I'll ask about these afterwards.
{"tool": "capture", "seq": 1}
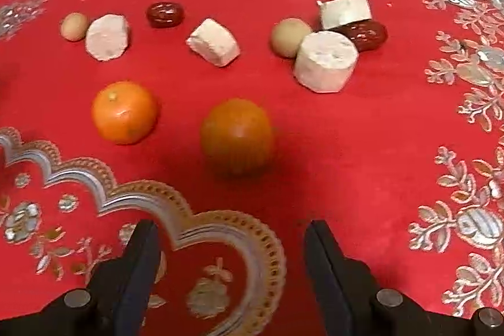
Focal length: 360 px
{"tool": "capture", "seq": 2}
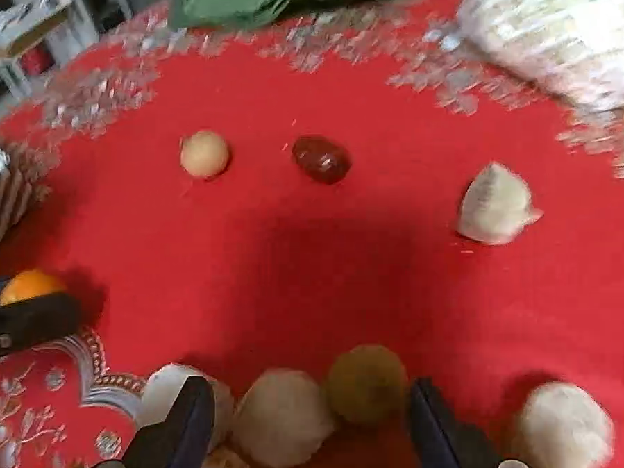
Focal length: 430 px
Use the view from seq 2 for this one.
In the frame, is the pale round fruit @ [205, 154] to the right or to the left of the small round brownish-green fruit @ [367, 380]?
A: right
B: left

B

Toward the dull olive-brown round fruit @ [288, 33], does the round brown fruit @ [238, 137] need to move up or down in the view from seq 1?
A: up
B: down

A

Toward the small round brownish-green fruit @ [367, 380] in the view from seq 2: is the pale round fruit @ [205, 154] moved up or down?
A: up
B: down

B

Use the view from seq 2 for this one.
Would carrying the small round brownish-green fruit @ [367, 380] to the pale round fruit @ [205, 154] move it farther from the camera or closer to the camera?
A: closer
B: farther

B

